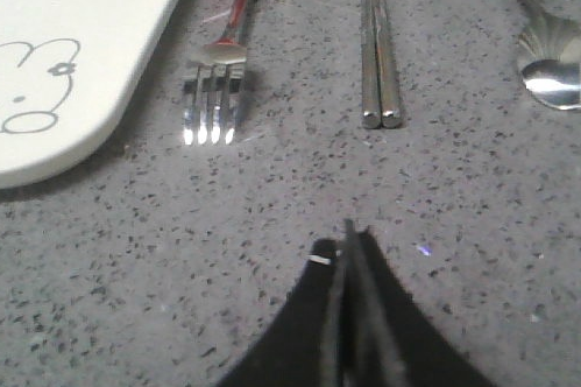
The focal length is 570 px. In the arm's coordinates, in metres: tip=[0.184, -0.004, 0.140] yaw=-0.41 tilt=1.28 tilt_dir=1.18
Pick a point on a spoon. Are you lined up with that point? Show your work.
Spoon: at (550, 33)
Where the gripper would land if it went straight down: (363, 371)
Error right in the picture ≈ 0.087 m
Error up in the picture ≈ 0.150 m
Picture right, in the arm's axes = (cos(yaw), sin(yaw)) = (cos(-0.41), sin(-0.41)) = (0.917, -0.399)
Picture up, in the arm's axes = (-sin(yaw), cos(yaw)) = (0.399, 0.917)
Move = error right × picture right + error up × picture up = 0.087 × (0.917, -0.399) + 0.150 × (0.399, 0.917) = (0.140, 0.103) m
Target = tip + move = (0.184, -0.004) + (0.140, 0.103) = (0.324, 0.099) m
Distance to move = √(0.140² + 0.103²) = 0.174 m
Lined up (within 0.02 m)? 0.174 ≥ 0.02, so no
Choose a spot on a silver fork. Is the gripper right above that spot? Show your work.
Silver fork: at (221, 56)
Where the gripper would land if it went straight down: (363, 371)
Error right in the picture ≈ -0.052 m
Error up in the picture ≈ 0.130 m
Picture right, in the arm's axes = (cos(yaw), sin(yaw)) = (cos(-0.41), sin(-0.41)) = (0.917, -0.399)
Picture up, in the arm's axes = (-sin(yaw), cos(yaw)) = (0.399, 0.917)
Move = error right × picture right + error up × picture up = -0.052 × (0.917, -0.399) + 0.130 × (0.399, 0.917) = (0.004, 0.140) m
Target = tip + move = (0.184, -0.004) + (0.004, 0.140) = (0.188, 0.136) m
Distance to move = √(0.004² + 0.140²) = 0.140 m
Lined up (within 0.02 m)? 0.140 ≥ 0.02, so no
